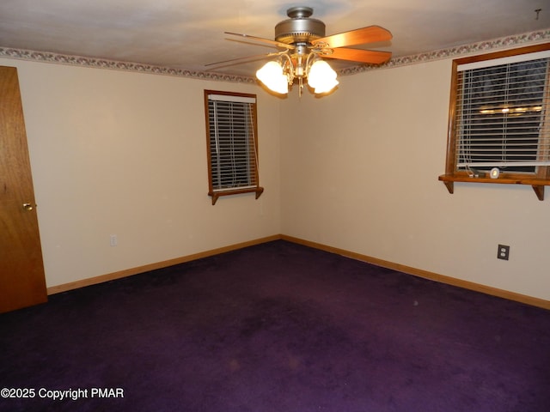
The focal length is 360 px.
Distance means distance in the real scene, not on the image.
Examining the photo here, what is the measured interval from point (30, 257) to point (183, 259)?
5.51 ft

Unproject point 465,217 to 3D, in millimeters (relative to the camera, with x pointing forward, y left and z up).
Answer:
(3568, -1903, -116)

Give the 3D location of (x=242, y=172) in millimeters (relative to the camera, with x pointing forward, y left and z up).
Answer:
(5105, 461, 486)

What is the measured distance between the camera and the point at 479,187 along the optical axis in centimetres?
344

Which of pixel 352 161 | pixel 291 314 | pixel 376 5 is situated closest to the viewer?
pixel 376 5

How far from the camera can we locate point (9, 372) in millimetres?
2404

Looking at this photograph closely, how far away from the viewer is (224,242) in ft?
16.4

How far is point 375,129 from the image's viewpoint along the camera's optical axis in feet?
13.8

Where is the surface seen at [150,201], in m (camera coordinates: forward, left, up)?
(4.23, 1.47, 0.06)

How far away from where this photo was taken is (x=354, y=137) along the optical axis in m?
4.41

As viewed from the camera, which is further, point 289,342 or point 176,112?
point 176,112

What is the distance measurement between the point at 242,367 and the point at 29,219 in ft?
8.11

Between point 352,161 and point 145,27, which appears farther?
point 352,161

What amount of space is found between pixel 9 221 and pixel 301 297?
278cm

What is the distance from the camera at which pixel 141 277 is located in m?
4.07

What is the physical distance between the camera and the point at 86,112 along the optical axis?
3672mm

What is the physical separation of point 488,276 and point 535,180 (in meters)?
1.02

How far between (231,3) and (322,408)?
251 centimetres

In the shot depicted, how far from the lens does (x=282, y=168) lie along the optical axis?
543cm

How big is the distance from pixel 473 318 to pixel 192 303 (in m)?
2.49

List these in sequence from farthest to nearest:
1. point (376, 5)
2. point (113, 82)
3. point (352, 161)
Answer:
point (352, 161) > point (113, 82) > point (376, 5)

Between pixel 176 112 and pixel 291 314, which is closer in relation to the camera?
pixel 291 314

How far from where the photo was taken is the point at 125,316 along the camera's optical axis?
3.17m
